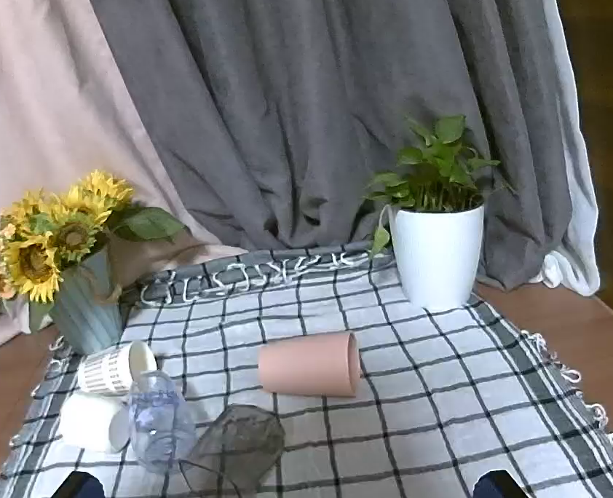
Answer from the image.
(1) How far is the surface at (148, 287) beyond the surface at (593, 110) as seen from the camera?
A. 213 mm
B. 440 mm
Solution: A
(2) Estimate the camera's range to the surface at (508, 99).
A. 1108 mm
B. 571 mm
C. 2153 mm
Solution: B
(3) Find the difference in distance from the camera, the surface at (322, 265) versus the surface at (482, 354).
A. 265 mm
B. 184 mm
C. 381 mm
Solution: A
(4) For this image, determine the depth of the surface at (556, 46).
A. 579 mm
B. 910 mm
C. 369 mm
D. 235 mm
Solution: A
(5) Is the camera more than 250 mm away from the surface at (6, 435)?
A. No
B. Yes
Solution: B
